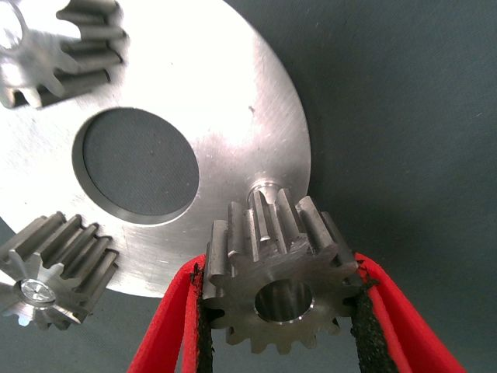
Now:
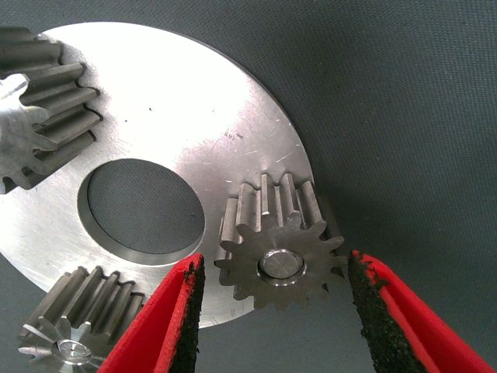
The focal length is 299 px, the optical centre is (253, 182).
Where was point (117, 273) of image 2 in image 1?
[96, 225]
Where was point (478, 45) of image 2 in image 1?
out of view
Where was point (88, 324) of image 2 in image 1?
[59, 266]
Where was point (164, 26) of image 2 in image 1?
out of view
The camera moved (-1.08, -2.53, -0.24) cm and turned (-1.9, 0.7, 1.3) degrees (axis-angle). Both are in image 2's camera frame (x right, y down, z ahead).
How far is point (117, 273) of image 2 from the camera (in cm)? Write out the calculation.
In image 1: (96, 225)
Lens distortion: small
With the camera's turn undone = (96, 225) rotated by (1.9, -0.7, -1.3) degrees = (93, 219)
Parallax in y = 219 − 273 = -54 px
Pixels from centre = 219 − 182 = 37 px
Depth = (focal length × move down − pixels from centre × move ahead) ÷ parallax = (299 × (-2.53) − 37 × (-0.24)) ÷ (-54) = (-756.47 − (-8.88)) ÷ (-54) = -747.59 ÷ (-54) = 13.8 cm
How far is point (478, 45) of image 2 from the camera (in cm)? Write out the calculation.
In image 1: out of view, so can't triangulate
Estimated depth ≈ 9.6 cm
